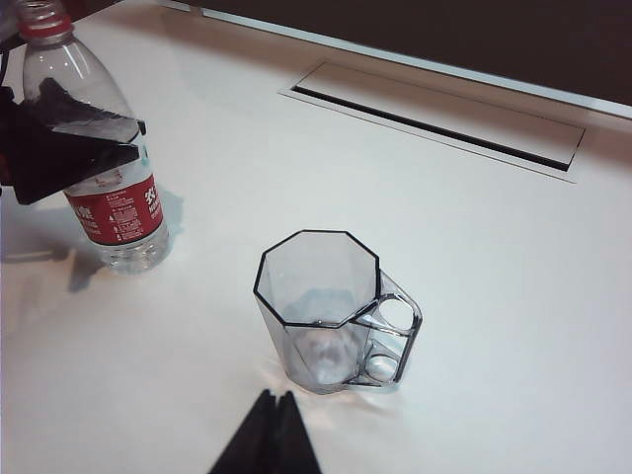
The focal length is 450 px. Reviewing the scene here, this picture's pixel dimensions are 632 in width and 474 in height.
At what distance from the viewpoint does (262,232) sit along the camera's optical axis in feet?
1.469

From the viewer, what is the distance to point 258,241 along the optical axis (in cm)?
43.9

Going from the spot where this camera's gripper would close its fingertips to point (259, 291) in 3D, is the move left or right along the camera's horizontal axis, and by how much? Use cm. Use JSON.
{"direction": "left", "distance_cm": 3.0}

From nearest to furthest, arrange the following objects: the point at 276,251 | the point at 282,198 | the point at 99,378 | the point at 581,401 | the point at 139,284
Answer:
the point at 276,251 < the point at 581,401 < the point at 99,378 < the point at 139,284 < the point at 282,198

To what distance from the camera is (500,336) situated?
0.359m

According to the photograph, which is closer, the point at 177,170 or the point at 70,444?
the point at 70,444

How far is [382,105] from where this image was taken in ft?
1.985

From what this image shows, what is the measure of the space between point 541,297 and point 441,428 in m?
0.149

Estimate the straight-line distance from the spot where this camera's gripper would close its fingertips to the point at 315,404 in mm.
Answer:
245

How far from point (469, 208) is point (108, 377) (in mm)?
363

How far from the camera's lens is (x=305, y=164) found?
52.3cm

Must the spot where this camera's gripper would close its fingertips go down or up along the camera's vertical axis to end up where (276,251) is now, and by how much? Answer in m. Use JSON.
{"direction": "up", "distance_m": 0.027}

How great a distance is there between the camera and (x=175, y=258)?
428 millimetres

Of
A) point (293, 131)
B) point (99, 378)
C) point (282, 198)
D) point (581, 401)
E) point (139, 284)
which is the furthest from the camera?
point (293, 131)

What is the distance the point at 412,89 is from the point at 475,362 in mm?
417

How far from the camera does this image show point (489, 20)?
1.839ft

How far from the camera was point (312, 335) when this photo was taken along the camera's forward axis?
0.892 ft

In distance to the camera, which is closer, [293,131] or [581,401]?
[581,401]

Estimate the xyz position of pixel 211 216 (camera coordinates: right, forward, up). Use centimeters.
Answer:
(-11.4, 46.6, 2.0)

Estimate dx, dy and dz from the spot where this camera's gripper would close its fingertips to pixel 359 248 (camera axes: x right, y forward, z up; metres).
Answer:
(0.034, 0.200, 0.029)

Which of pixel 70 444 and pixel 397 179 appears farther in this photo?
pixel 397 179

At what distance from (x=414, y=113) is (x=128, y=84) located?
419 mm

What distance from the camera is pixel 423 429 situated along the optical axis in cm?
31.1

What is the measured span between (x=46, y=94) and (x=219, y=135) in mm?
276

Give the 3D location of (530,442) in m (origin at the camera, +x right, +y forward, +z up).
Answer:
(0.140, 0.302, -0.139)

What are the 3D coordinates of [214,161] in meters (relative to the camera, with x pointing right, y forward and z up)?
(-0.127, 0.532, 0.088)

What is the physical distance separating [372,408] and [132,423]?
17.1 cm
